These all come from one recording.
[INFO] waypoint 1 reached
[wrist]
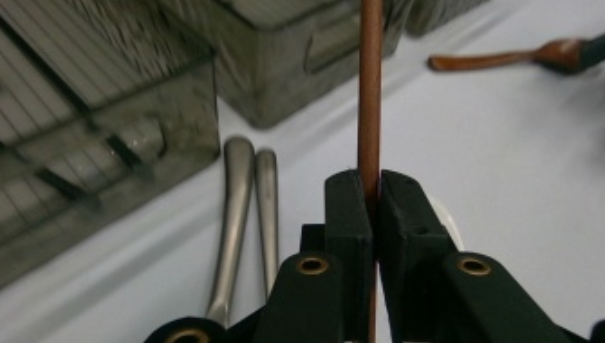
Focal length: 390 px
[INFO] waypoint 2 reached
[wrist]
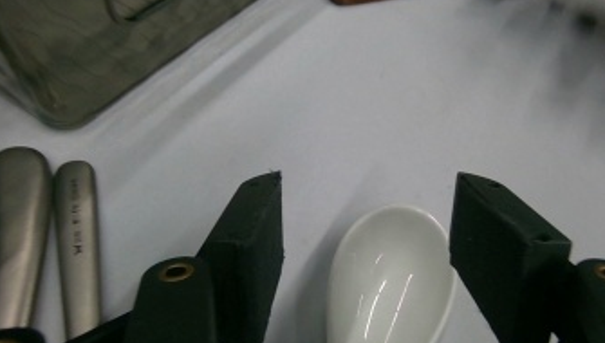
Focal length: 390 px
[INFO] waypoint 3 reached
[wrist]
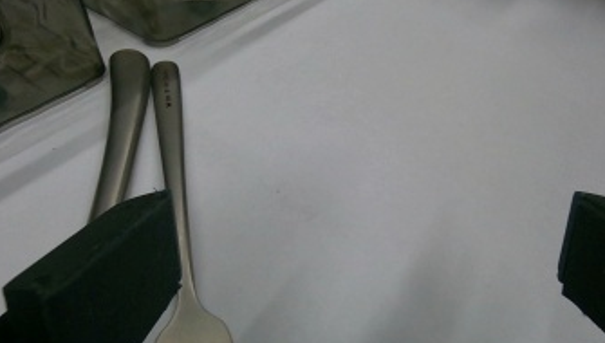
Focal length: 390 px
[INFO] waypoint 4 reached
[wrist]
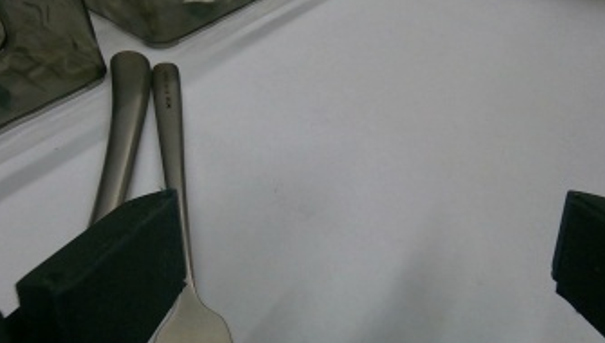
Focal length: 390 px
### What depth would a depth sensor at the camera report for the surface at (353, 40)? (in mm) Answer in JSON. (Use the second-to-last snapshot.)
{"answer_mm": 244}

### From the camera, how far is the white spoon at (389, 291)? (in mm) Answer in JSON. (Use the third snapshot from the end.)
{"answer_mm": 144}

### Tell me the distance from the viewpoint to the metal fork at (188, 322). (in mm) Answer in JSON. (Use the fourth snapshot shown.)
{"answer_mm": 130}

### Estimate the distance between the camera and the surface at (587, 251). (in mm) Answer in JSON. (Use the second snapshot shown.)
{"answer_mm": 167}

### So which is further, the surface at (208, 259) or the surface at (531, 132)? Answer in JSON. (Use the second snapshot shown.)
{"answer": "surface at (531, 132)"}

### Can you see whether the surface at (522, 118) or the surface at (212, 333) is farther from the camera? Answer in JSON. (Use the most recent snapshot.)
{"answer": "surface at (522, 118)"}

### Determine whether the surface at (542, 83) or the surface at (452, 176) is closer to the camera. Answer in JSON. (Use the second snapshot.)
{"answer": "surface at (452, 176)"}

